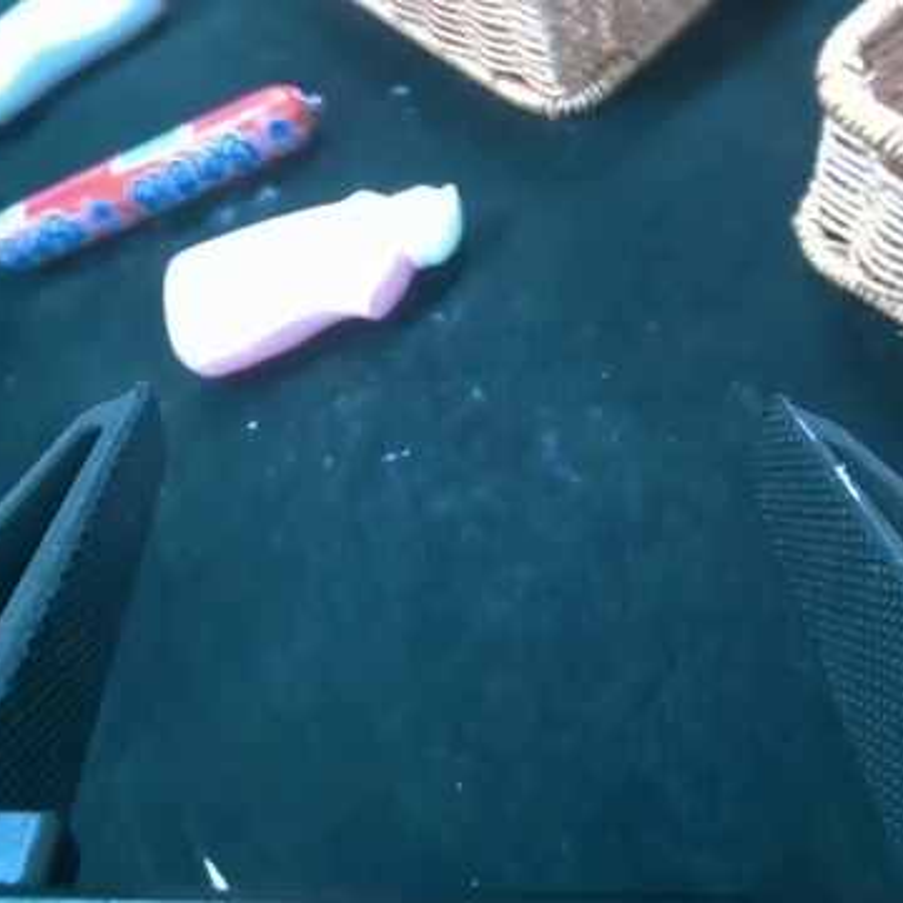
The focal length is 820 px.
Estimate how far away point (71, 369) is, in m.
0.358
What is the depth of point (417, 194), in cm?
30.3
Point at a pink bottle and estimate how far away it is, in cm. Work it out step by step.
Location: (289, 272)
Edges: (167, 327), (463, 216)
Span in the image = √((463 − 167)² + (327 − 216)²) = 316 px
Actual span ≈ 12.1 cm
Distance = focal length × actual span ÷ span in the image = 820 × 12.1 ÷ 316 = 31.4 cm
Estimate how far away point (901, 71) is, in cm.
23.3
